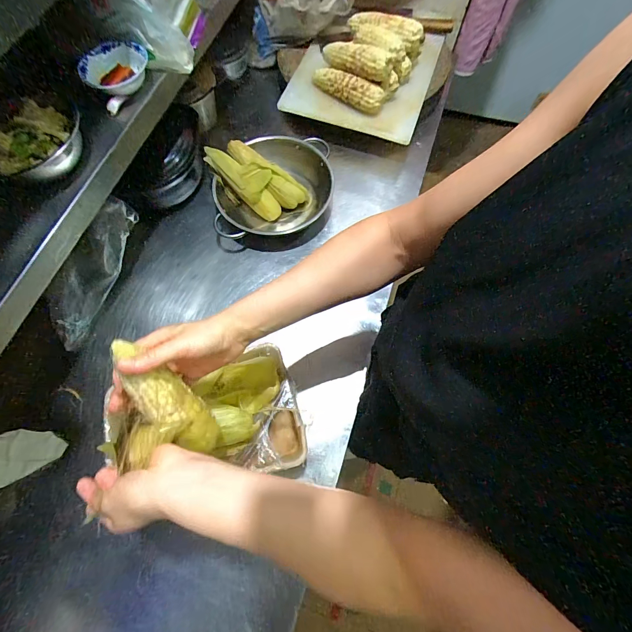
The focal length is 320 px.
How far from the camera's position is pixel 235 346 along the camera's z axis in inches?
14.79

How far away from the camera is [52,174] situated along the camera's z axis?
49.9 cm

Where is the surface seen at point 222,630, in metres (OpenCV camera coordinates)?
(-0.156, 0.526, 0.538)

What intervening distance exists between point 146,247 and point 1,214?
239 mm

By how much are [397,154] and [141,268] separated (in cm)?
71.1

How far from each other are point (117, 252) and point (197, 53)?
16.57 inches

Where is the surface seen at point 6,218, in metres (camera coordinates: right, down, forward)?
(-0.503, -0.159, 0.524)

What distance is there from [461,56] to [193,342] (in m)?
1.255

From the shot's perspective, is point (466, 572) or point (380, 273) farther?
point (380, 273)

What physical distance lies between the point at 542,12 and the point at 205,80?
155.5cm

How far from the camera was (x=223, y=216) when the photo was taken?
0.714 metres

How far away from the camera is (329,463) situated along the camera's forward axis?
1.966 ft

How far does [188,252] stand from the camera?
785mm

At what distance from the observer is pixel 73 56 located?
0.519 m

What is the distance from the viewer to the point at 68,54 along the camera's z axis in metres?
0.512

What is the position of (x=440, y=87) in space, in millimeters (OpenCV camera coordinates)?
(343, -631, 887)

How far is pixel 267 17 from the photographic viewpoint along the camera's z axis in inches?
32.79

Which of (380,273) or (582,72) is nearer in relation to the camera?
(582,72)

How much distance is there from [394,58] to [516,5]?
0.646 meters

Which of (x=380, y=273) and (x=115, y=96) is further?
(x=115, y=96)

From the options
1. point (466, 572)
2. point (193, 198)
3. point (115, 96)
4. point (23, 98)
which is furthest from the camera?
point (193, 198)

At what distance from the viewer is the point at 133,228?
0.694m

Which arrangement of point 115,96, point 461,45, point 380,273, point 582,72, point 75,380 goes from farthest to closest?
point 461,45
point 75,380
point 115,96
point 380,273
point 582,72
